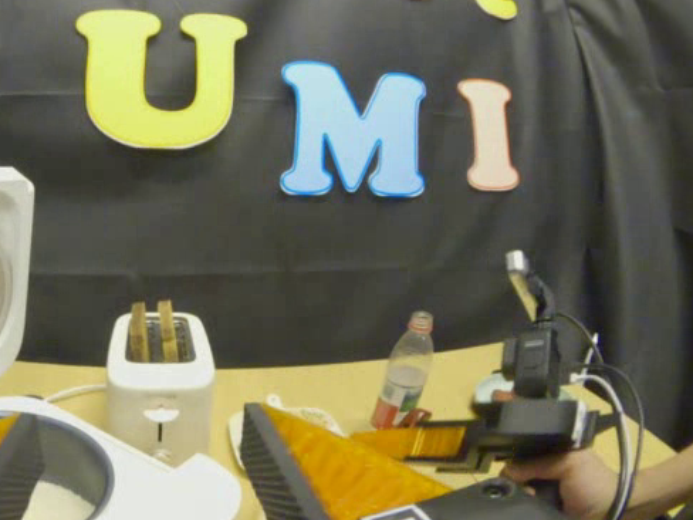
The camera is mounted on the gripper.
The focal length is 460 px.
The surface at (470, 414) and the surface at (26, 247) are 0.772 m apart.
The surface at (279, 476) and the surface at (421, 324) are 0.567 m apart.
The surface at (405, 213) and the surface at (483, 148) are 0.295 m apart.
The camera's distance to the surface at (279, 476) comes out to 0.112 m.
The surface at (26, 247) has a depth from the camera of 0.355 m.
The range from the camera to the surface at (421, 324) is 0.662 m.
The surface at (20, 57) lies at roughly 0.645 m from the camera.
